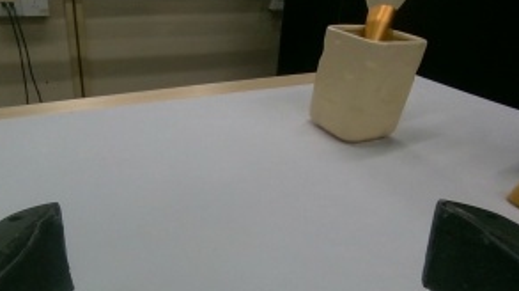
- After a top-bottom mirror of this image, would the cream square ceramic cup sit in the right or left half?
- right
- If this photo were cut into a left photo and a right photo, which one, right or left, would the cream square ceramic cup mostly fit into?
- right
